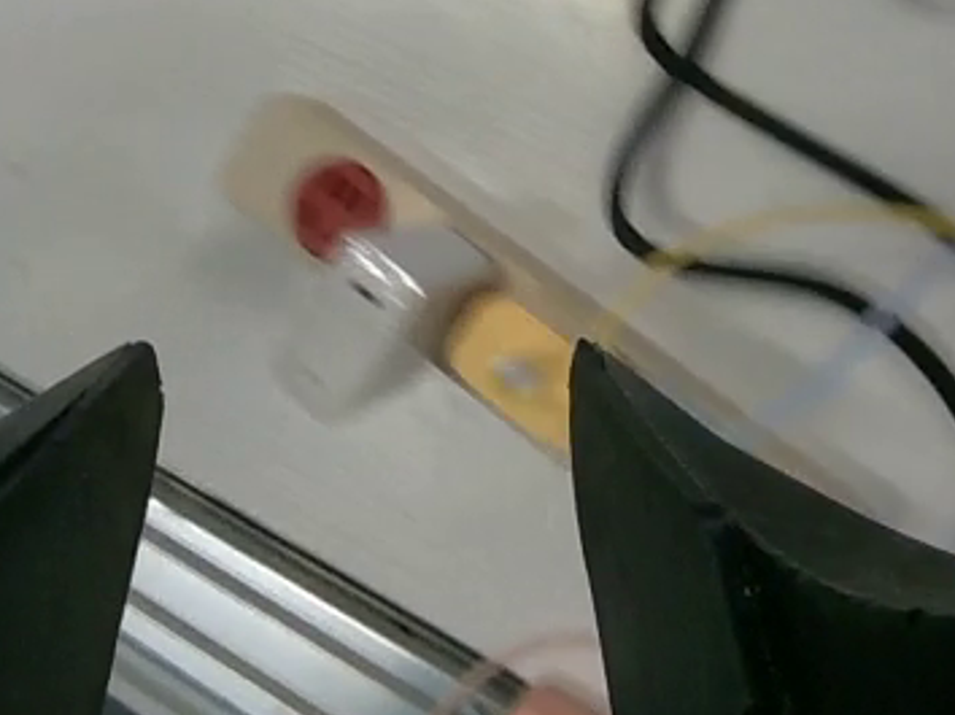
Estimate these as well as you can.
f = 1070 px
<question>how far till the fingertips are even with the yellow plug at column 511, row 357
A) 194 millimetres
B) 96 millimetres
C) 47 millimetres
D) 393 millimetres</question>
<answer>B)</answer>
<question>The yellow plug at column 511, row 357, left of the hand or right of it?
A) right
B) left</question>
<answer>A)</answer>
